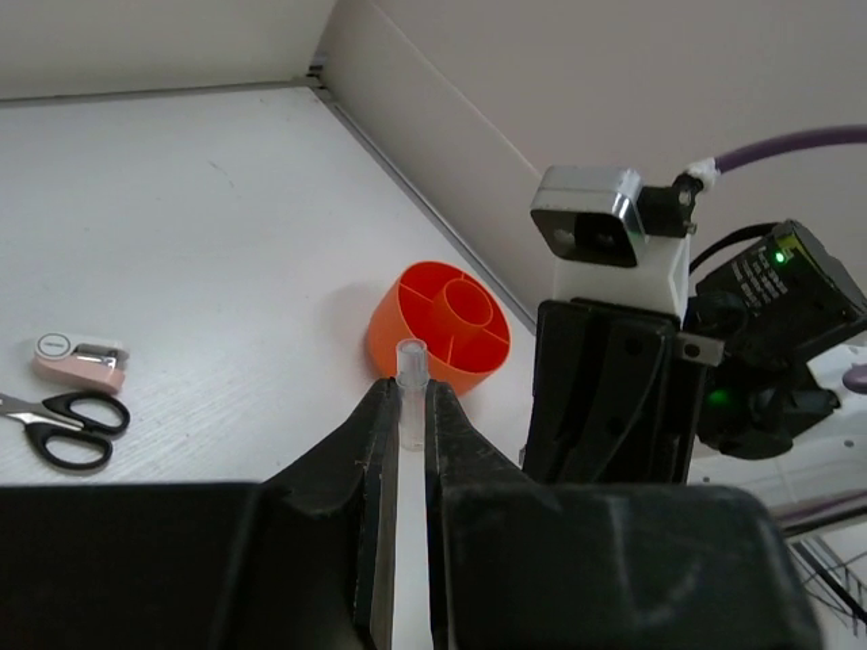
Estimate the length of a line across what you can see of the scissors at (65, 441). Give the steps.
Physical size ≈ 5.9 cm
Opposite edges: (65, 394), (65, 469)
Size in the image = 469 - 394 = 75 px
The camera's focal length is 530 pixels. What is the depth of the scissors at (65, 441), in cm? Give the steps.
Distance = focal length · physical size / size in the image = 530 · 5.9 / 75 = 41.7 cm
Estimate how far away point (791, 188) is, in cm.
62.7
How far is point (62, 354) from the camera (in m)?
0.409
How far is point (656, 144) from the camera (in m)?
0.682
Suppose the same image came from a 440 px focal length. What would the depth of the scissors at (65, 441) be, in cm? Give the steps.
Distance = focal length · physical size / size in the image = 440 · 5.9 / 75 = 34.6 cm
